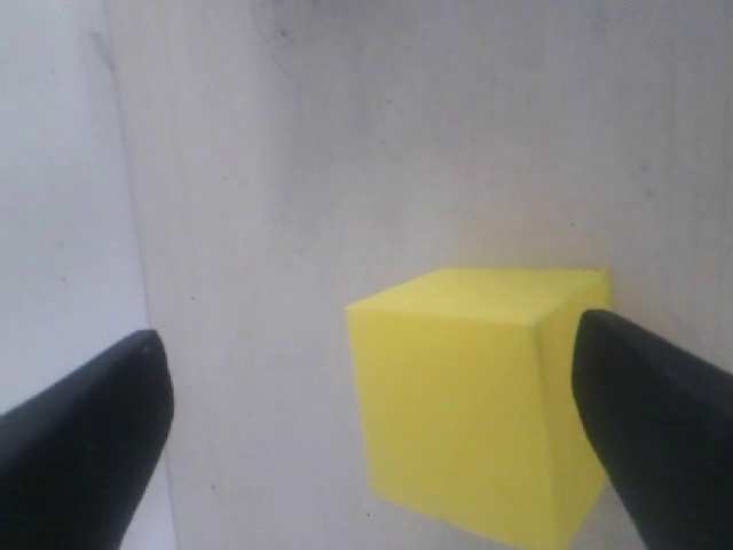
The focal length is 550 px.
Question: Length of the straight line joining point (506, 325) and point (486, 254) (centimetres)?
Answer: roughly 6.9 cm

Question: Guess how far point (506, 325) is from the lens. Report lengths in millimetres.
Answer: roughly 136 mm

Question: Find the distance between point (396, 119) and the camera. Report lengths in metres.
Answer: roughly 0.218 m

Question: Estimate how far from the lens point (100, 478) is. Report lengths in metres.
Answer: roughly 0.092 m

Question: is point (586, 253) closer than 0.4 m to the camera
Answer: yes

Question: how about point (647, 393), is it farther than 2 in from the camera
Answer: yes

